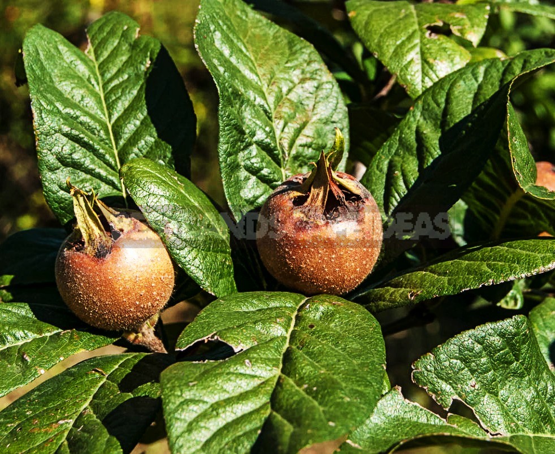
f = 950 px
Question: Find the depth of the leaf midrib at x=107, y=114. Answer in m. Roughly is fine.
Answer: about 0.30 m

Question: The ripe medlar fruit at x=320, y=230 and the large green leaf at x=103, y=107: which of them is farther from the lens?
Answer: the large green leaf

Question: Please tell me the depth of point x=109, y=241 as seen from the camera. Answer in m. Roughly is fine.
Answer: about 0.25 m

Question: Camera-to-point x=301, y=119 range? Answer in m. Roughly is fine.
Answer: about 0.29 m

